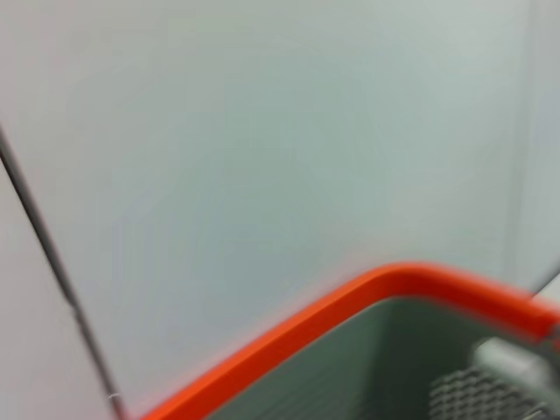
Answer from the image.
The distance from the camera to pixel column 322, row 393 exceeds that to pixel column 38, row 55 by 0.175 m.
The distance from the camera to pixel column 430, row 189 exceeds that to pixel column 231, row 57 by 0.153 m.
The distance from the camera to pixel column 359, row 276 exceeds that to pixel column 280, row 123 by 0.083 m.
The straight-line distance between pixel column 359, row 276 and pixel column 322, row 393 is 0.088 m.
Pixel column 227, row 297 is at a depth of 0.322 m.
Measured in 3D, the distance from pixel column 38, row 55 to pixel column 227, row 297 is 0.170 m.
